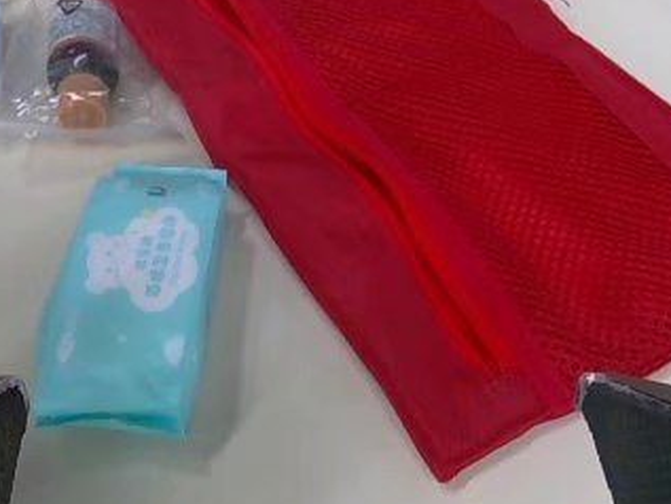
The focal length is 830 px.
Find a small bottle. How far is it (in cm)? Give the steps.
Pixel: (81, 22)
Edge pixels: (47, 60), (117, 60)
Size in the image = 117 - 47 = 70 px
Actual size ~ 2.7 cm
Depth = focal length * actual size / size in the image = 830 * 2.7 / 70 = 32.0 cm
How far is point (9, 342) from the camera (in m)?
0.268
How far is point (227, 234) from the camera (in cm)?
28.9
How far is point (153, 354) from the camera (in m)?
0.235
